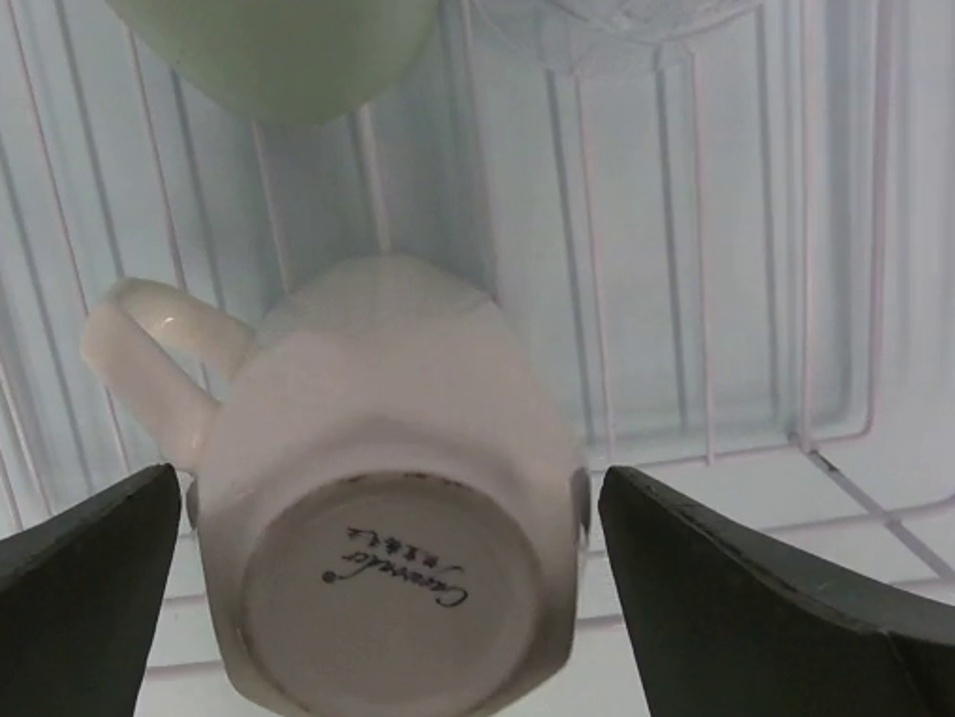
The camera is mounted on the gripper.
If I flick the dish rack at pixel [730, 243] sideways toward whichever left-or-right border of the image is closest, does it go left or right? right
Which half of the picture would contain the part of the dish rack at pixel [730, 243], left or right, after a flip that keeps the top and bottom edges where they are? left
